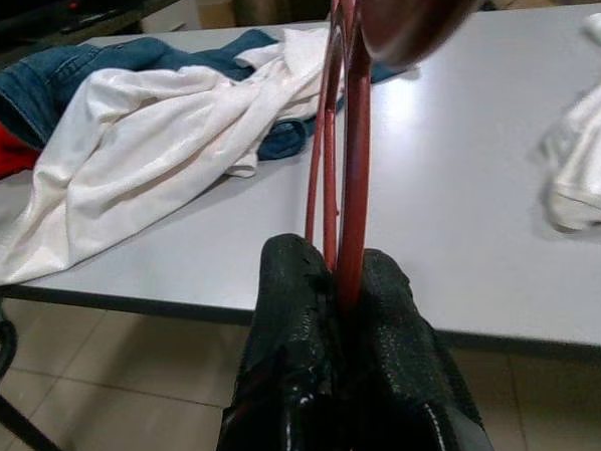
Q: Tell me how far into the scene point (x=118, y=284) sits, measured from the camera.
[1] 26.3 cm
[2] 108.9 cm
[3] 53.5 cm
A: 1
Q: Depth of point (x=219, y=252) from the viewer?
[1] 27.9 cm
[2] 11.0 cm
[3] 17.5 cm
A: 1
Q: How much farther from the camera is point (x=86, y=265) than point (x=368, y=65)?
[1] 21.1 cm
[2] 11.1 cm
[3] 40.1 cm
A: 1
Q: Tell me the distance from the camera to point (x=598, y=71).
[1] 79.1 cm
[2] 138.6 cm
[3] 45.1 cm
A: 3
Q: What's the as-the-crow-flies distance from point (x=598, y=71) to point (x=508, y=206)?
[1] 3.1 cm
[2] 29.1 cm
[3] 6.5 cm
[4] 13.8 cm
A: 2
Q: Is point (x=434, y=248) more distant from the camera than 15 cm?
[1] Yes
[2] No
A: 1
Q: So how far away from us is point (x=508, y=206) in this picture?
[1] 28.8 cm
[2] 45.6 cm
A: 1
